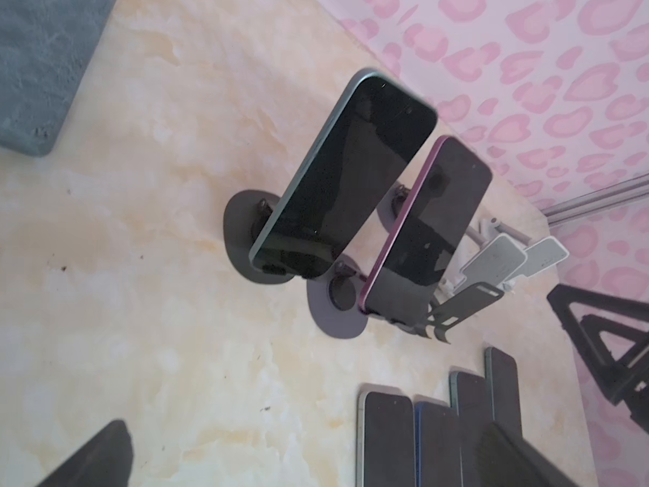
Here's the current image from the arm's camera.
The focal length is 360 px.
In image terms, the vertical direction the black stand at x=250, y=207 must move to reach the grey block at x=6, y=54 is up.
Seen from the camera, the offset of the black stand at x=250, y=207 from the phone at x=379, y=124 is 3.6 inches to the left, 1.5 inches down and 4.4 inches forward.
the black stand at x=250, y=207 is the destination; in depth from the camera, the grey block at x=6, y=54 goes farther
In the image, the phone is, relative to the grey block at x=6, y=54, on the right.
